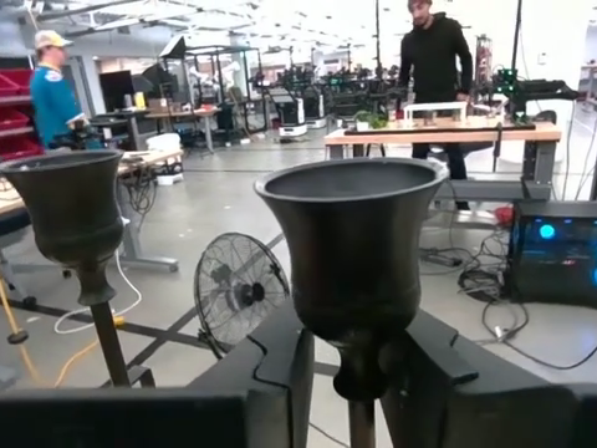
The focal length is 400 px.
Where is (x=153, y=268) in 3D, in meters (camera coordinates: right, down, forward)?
(-1.017, 0.310, 2.814)

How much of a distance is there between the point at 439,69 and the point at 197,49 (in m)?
3.823

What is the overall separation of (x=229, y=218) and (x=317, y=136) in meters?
2.446

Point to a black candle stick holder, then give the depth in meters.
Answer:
(350, 249), 0.070 meters

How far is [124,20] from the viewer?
5.026 metres

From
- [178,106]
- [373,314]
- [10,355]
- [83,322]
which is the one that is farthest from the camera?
[178,106]

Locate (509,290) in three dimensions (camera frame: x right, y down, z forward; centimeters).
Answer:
(113.2, 35.8, 215.2)

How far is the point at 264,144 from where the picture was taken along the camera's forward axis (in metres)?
5.790

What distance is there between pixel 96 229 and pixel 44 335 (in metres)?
2.504

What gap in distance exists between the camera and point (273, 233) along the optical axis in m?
3.203

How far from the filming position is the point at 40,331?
218.2 centimetres

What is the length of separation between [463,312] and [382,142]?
985 mm

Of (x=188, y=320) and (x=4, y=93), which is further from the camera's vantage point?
(x=4, y=93)

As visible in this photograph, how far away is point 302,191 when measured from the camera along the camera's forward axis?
9.2cm

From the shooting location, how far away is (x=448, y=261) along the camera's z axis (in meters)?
2.526

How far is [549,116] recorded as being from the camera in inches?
90.45

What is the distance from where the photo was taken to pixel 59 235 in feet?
0.359

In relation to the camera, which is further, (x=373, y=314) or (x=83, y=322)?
(x=83, y=322)
